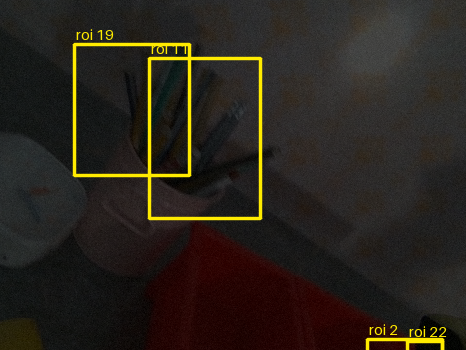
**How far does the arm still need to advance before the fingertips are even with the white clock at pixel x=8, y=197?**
Projected onto the approach axis, the distance from the fingertips to the white clock at pixel x=8, y=197 comes to 18.3 centimetres.

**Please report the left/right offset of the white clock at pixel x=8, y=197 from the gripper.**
Seen from the wrist camera, the white clock at pixel x=8, y=197 is offset from the fingertips by 16.5 centimetres left.

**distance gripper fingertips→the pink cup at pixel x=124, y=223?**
Right now, the pink cup at pixel x=124, y=223 is 21.9 centimetres from the gripper tips.

